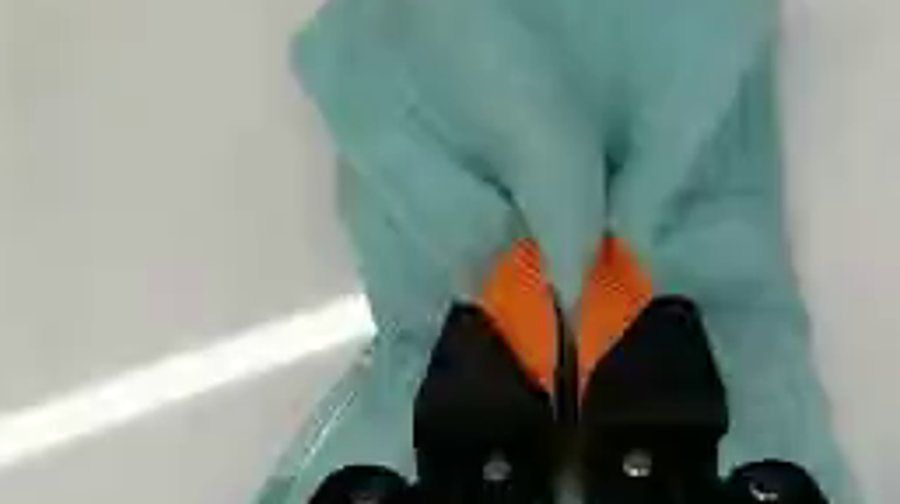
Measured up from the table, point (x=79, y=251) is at 0.0 cm.
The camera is 24.5 cm above the table.
